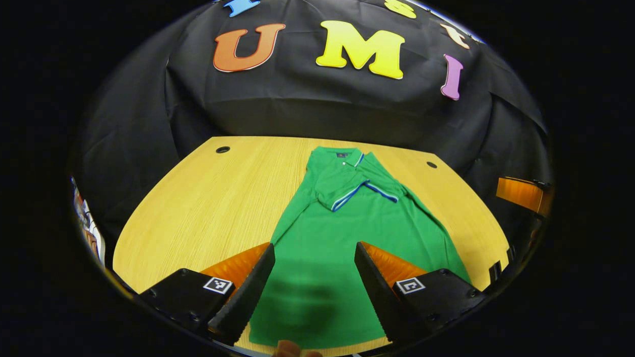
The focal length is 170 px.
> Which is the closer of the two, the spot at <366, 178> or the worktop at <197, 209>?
worktop at <197, 209>
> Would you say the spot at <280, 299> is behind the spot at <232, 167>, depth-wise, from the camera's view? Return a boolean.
False
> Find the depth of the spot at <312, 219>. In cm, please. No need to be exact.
28
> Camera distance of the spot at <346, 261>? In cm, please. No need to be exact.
21
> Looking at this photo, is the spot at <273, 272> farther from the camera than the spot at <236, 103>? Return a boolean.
False
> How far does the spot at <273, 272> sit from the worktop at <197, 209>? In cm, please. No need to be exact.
21
